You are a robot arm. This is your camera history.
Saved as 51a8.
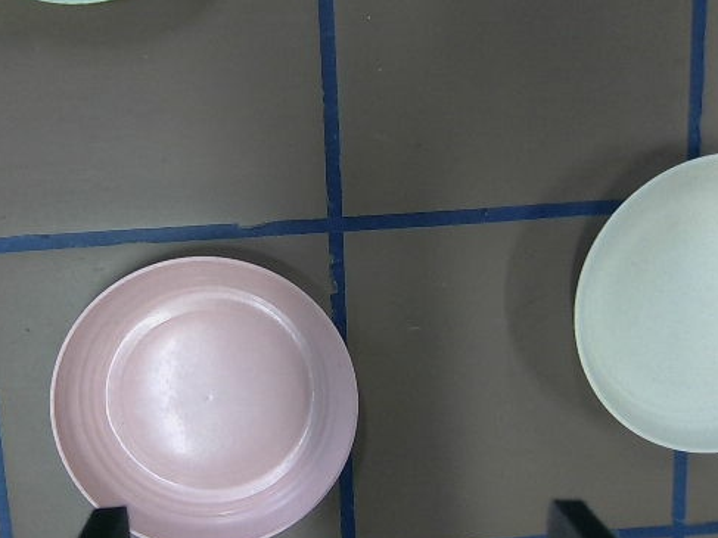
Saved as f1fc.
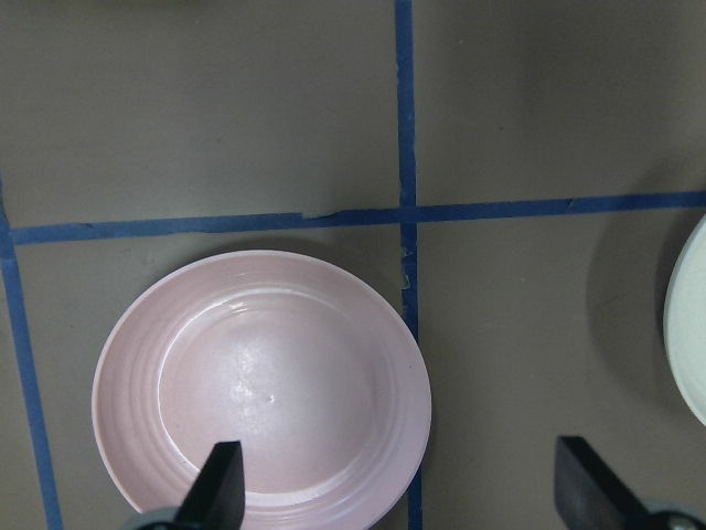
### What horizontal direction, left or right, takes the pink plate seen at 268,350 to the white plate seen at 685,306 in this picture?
Right

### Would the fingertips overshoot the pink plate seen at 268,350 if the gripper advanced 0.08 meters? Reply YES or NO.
NO

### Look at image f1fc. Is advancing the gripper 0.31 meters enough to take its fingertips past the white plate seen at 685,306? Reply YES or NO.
YES

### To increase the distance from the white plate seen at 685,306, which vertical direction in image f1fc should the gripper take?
Down

